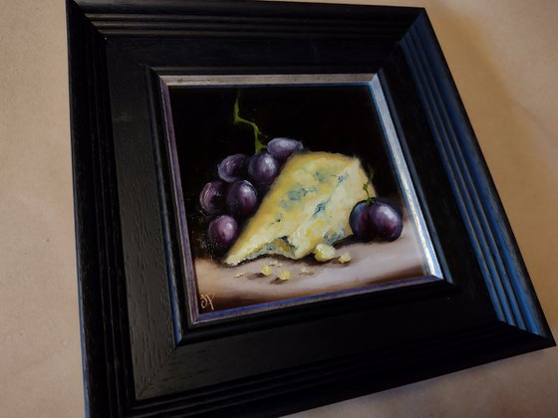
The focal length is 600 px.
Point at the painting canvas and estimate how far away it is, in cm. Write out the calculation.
Position in the image: (291, 192)
Opposite edges: (165, 114), (440, 278)
Span in the image = √((440 - 165)² + (278 - 114)²) = 320 px
Actual span ≈ 19.1 cm
Depth = focal length · actual span / span in the image = 600 · 19.1 / 320 = 35.8 cm
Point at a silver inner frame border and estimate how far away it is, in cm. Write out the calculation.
Position in the image: (392, 149)
Opposite edges: (166, 129), (429, 235)
Span in the image = √((429 - 166)² + (235 - 129)²) = 284 px
Actual span ≈ 17.9 cm
Depth = focal length · actual span / span in the image = 600 · 17.9 / 284 = 37.8 cm
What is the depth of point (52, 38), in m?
0.357
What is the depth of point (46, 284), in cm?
31.5
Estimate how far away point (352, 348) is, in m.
0.329
